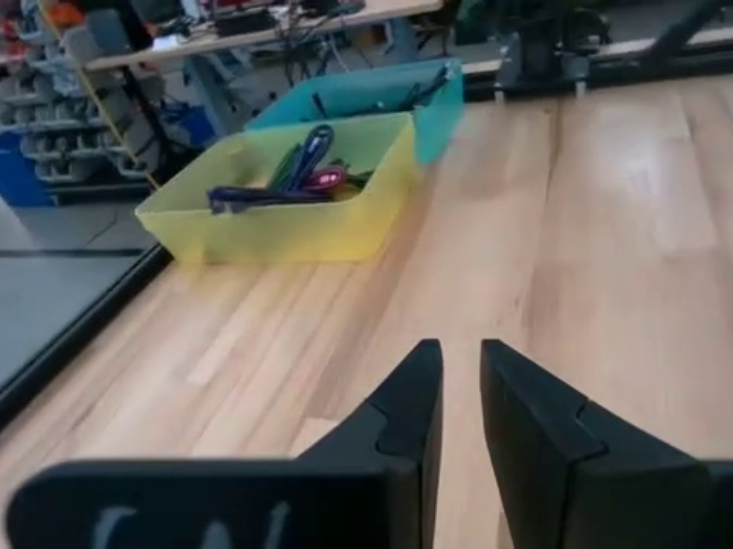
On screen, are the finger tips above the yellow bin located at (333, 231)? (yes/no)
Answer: No.
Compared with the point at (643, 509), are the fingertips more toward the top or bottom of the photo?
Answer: Top.
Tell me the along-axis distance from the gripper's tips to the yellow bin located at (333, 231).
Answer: 32.5 cm forward.
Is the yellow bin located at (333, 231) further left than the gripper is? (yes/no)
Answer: yes
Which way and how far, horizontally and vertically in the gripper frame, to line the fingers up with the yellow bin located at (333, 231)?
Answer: 8.5 cm left and 5.3 cm down.
